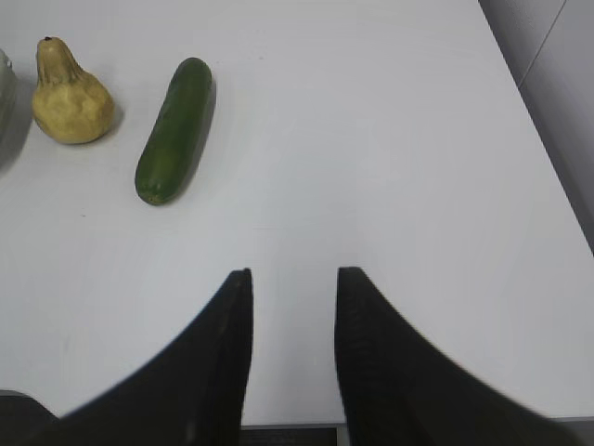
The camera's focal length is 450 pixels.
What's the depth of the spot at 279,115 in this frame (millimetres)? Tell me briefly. Estimated at 470 mm.
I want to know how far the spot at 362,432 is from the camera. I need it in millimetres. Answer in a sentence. The camera is 92 mm from the spot at 362,432.
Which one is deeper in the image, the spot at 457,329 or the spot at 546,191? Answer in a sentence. The spot at 546,191 is deeper.
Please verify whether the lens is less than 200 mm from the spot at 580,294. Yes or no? no
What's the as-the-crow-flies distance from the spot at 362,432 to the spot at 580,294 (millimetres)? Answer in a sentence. I'd say 341 mm.
